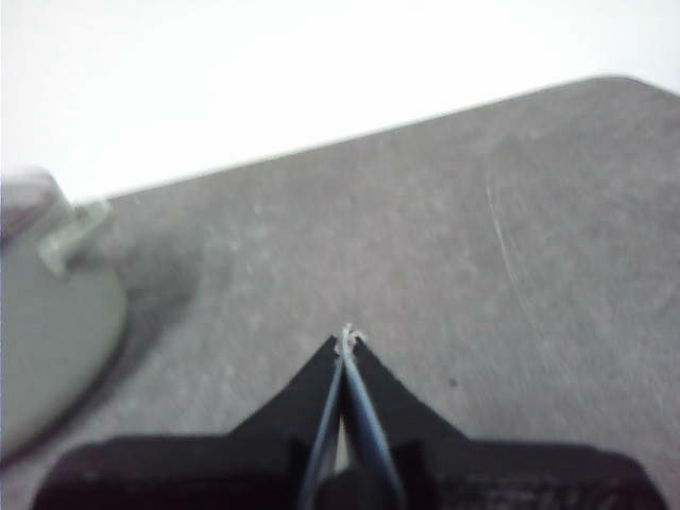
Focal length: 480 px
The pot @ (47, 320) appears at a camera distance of 0.330m.
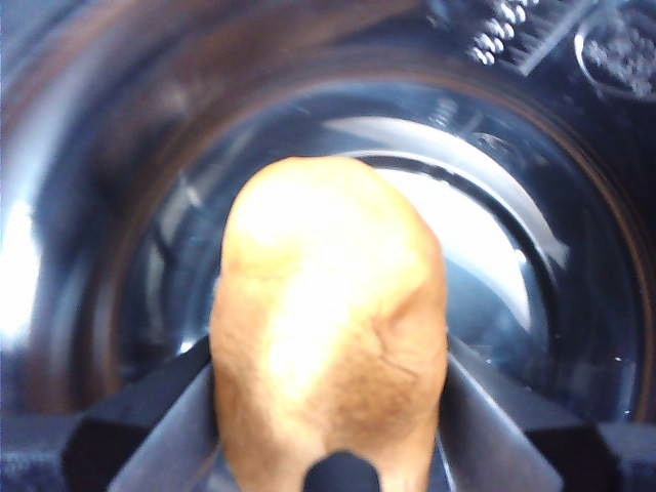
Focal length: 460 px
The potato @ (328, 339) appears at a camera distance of 0.082m.
